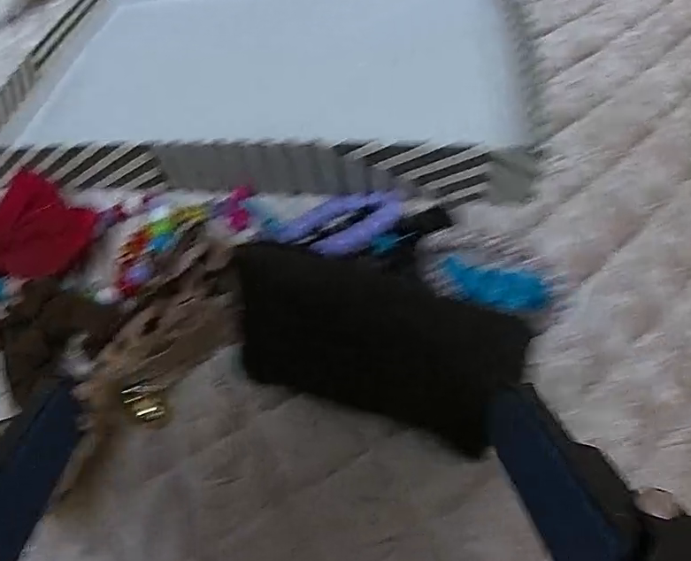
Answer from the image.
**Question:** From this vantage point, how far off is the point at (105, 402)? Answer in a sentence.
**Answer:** Seen from the camera, the point at (105, 402) lies at a depth of 19.0cm.

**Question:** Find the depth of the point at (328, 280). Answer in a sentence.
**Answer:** In this image, the depth of the point at (328, 280) is roughly 17.4cm.

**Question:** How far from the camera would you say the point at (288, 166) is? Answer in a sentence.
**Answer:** In this image, the depth of the point at (288, 166) is roughly 24.0cm.

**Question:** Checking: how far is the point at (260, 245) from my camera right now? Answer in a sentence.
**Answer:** The distance between the lens and the point at (260, 245) is 17.9cm.

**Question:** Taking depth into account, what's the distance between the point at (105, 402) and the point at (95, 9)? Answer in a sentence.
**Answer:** The Euclidean distance from the point at (105, 402) to the point at (95, 9) measures 35.6cm.

